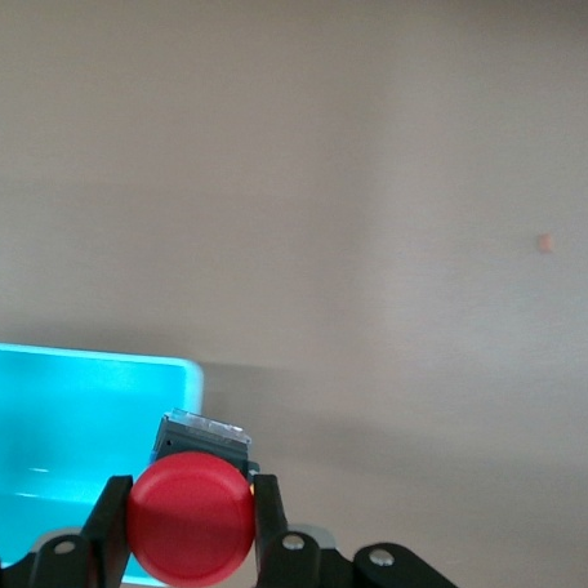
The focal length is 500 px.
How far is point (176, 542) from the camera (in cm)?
13.9
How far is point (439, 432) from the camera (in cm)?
29.9
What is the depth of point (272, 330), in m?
0.304
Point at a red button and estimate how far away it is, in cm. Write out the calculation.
Pixel: (190, 512)
Edges: (190, 453), (190, 587)
Apparent size = 587 − 453 = 134 px
Real size ≈ 3.7 cm
Depth = focal length × real size / apparent size = 500 × 3.7 / 134 = 13.8 cm
